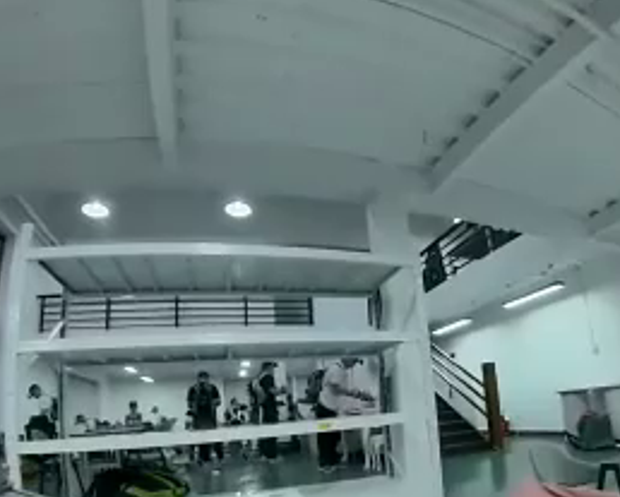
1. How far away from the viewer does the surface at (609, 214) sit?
320.5 centimetres
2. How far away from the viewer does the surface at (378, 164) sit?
295.1 centimetres
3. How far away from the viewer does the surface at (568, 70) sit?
173.4 centimetres
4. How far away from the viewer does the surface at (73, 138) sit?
249.3 centimetres
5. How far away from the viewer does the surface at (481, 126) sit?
239.5 centimetres
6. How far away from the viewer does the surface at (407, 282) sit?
212.5 centimetres
